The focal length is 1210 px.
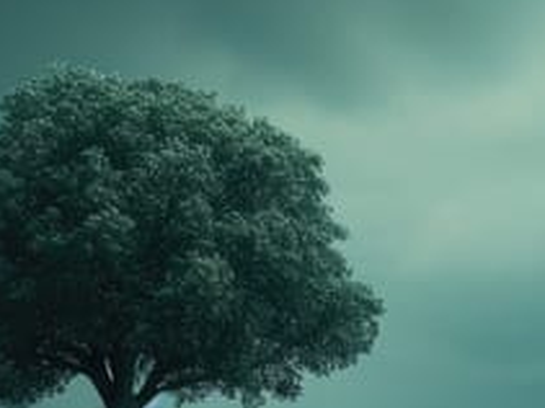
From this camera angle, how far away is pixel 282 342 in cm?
5013

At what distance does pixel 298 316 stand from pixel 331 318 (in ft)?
6.27

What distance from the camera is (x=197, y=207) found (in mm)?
45220

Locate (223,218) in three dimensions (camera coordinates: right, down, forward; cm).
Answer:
(-192, 55, 4704)

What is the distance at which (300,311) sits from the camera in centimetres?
4892

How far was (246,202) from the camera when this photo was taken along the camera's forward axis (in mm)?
49586

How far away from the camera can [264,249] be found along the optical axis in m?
46.4

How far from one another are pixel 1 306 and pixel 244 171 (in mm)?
11219

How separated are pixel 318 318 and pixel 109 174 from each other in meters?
11.2

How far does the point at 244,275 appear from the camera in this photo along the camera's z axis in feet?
156

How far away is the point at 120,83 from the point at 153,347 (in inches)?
441

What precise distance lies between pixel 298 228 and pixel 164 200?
646 cm

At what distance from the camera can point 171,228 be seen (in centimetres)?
4583

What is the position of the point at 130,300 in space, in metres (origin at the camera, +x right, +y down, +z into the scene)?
(-5.37, 3.68, 45.62)

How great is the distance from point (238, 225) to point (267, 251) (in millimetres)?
1459

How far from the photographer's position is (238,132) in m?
50.0

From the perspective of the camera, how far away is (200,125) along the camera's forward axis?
49304 millimetres

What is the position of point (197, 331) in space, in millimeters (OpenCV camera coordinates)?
(-2787, 4752, 44983)
